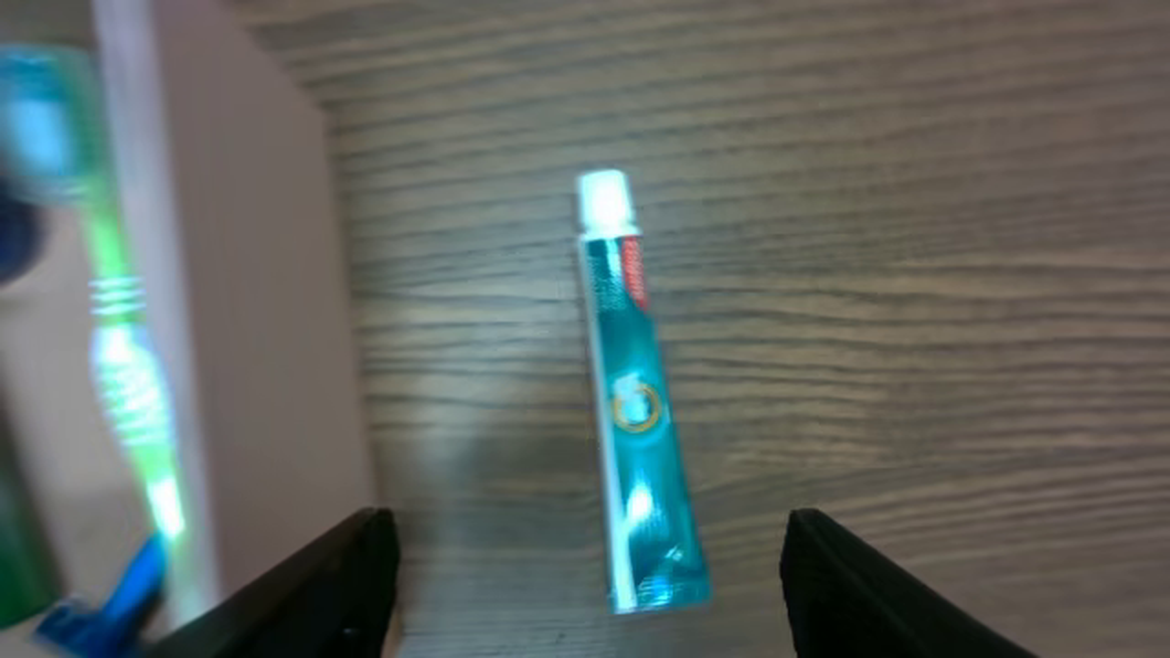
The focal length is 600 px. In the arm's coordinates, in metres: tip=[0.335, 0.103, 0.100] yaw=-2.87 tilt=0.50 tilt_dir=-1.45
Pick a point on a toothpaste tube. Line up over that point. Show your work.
Toothpaste tube: pixel (660, 582)
Going straight down, the gripper lands at: (554, 447)
Gap right in the image ≈ 0.036 m
Gap up in the image ≈ -0.043 m
Image right, in the arm's axes = (cos(yaw), sin(yaw)) = (cos(-2.87), sin(-2.87)) = (-0.963, -0.268)
Image up, in the arm's axes = (-sin(yaw), cos(yaw)) = (0.268, -0.963)
Move = gap right × image right + gap up × image up = 0.036 × (-0.963, -0.268) + (-0.043) × (0.268, -0.963) = (-0.046, 0.032) m
New position = tip + move = (0.335, 0.103) + (-0.046, 0.032) = (0.289, 0.135) m
Distance to move = √((-0.046)² + 0.032²) = 0.056 m
Already lined up (within 0.02 m)? 0.056 ≥ 0.02, so no
